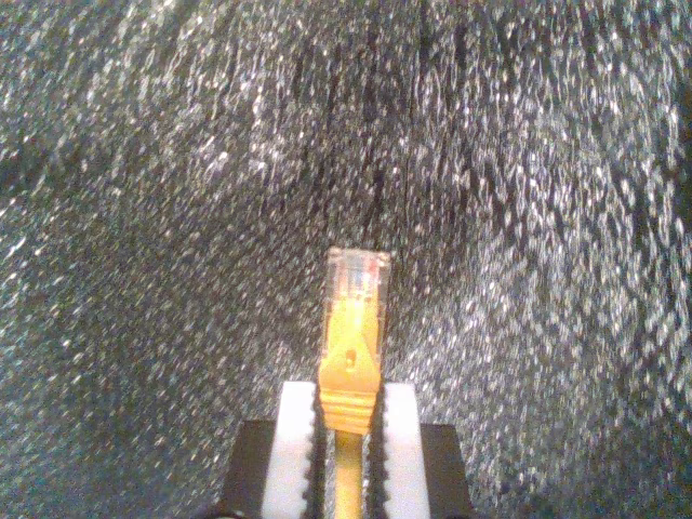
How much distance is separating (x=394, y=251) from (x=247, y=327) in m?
0.088

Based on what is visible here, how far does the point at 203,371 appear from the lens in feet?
1.160

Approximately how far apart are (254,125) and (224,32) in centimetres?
4.7

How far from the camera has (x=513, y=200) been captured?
0.334m

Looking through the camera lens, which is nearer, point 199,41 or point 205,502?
point 199,41

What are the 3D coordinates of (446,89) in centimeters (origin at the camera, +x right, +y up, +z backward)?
(4.6, 8.3, -32.7)

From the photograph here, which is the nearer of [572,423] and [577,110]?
[577,110]

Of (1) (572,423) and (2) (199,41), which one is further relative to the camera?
(1) (572,423)

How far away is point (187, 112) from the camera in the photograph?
33.3cm

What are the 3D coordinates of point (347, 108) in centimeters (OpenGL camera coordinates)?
(-0.3, 7.5, -33.0)

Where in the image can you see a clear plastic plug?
[358,277]

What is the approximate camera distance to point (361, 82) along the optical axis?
32.8cm

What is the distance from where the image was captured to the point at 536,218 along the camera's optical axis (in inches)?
13.21

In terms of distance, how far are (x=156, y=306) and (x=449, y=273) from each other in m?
0.155

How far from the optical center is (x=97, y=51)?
32.7cm

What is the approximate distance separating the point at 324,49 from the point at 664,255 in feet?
0.655

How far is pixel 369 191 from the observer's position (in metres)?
0.337

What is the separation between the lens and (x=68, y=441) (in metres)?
0.357
